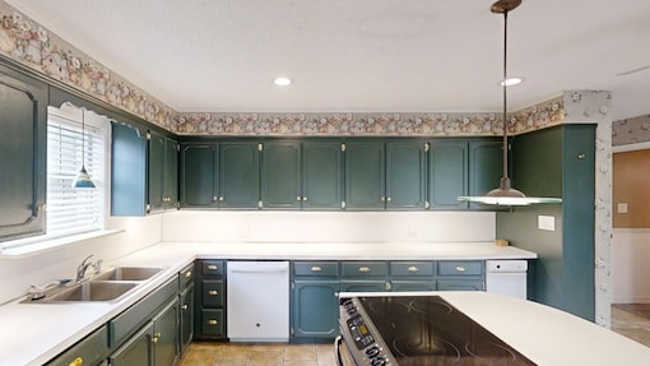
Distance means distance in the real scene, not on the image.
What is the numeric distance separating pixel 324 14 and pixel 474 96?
2130 millimetres

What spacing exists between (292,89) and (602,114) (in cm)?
273

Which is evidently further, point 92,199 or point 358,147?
point 358,147

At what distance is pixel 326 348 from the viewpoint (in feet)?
10.7

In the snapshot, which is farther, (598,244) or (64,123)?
(598,244)

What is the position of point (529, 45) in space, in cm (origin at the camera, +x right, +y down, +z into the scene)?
(123, -83, 218)

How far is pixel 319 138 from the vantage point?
3.73 metres

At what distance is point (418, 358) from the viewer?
4.43ft

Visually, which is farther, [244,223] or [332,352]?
[244,223]

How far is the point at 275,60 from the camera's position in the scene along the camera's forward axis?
2.29 m

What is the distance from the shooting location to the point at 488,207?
3965 millimetres

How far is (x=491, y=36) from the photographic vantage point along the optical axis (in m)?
2.04

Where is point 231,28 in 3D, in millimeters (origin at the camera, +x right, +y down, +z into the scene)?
(-519, -841, 1819)

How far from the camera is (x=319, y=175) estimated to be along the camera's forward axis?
12.3 ft

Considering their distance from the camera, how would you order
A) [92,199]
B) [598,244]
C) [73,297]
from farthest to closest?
[598,244] > [92,199] > [73,297]

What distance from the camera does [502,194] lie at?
1.80 m

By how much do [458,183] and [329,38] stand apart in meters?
2.49

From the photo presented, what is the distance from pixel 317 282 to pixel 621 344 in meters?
2.24

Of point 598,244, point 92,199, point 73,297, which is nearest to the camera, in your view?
point 73,297

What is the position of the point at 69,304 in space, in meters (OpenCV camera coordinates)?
(-1.40, 0.66, 1.73)

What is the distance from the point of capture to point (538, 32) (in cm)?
201

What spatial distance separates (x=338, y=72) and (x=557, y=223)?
95.0 inches

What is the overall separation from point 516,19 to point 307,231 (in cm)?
278
